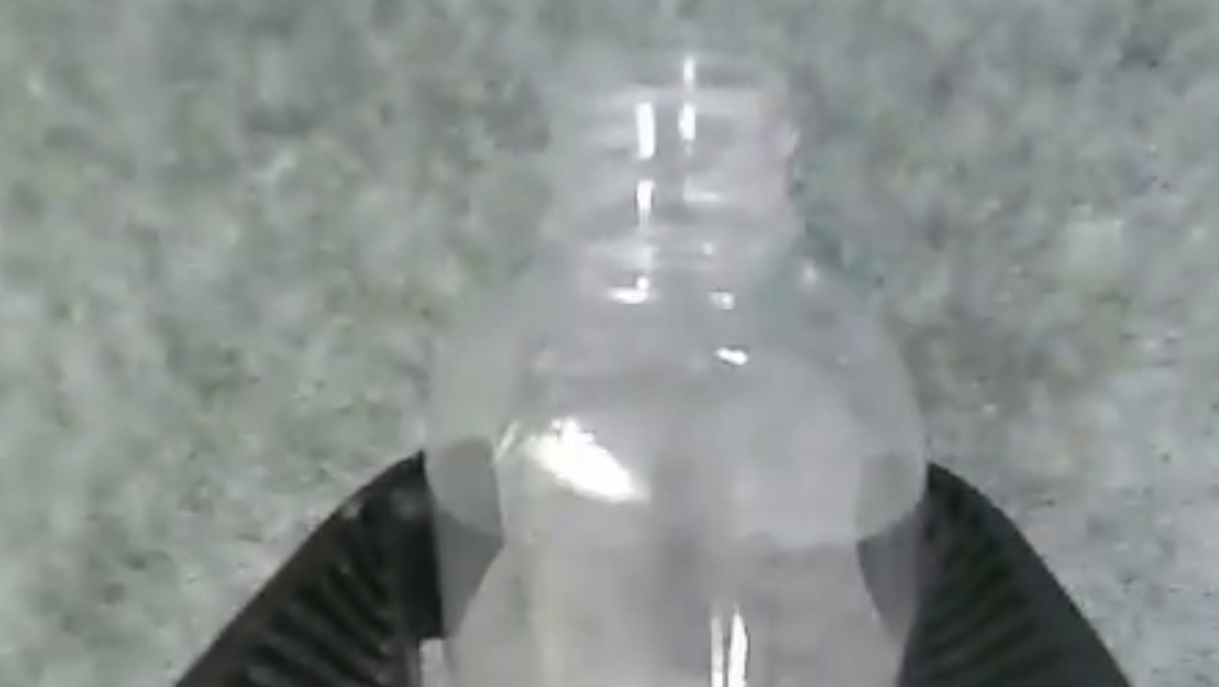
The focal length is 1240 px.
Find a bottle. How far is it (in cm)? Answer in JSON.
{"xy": [679, 464], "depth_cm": 12.1}
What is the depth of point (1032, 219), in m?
0.14
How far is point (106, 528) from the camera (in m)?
0.13
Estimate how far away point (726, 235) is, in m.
0.12
